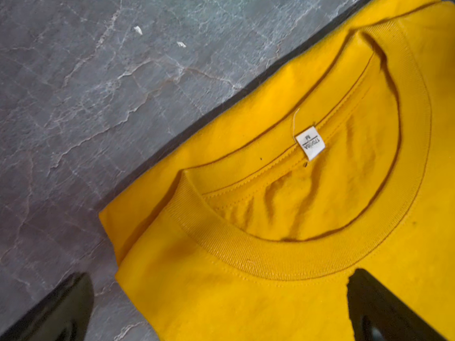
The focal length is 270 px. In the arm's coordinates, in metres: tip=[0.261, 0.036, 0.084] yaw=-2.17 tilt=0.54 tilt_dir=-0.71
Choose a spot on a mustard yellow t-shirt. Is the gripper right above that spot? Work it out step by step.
Mustard yellow t-shirt: pixel (440, 196)
Where the gripper would land: (212, 231)
Gap right in the picture ≈ 0.148 m
Gap up in the picture ≈ 0.016 m
Picture right, in the arm's axes = (cos(yaw), sin(yaw)) = (cos(-2.17), sin(-2.17)) = (-0.564, -0.826)
Picture up, in the arm's axes = (-sin(yaw), cos(yaw)) = (0.826, -0.564)
Move = gap right × picture right + gap up × picture up = 0.148 × (-0.564, -0.826) + 0.016 × (0.826, -0.564) = (-0.070, -0.131) m
Goal = tip + move = (0.261, 0.036) + (-0.070, -0.131) = (0.191, -0.095) m
Distance to move = √((-0.070)² + (-0.131)²) = 0.149 m
Lined up (within 0.02 m)? 0.149 ≥ 0.02, so no
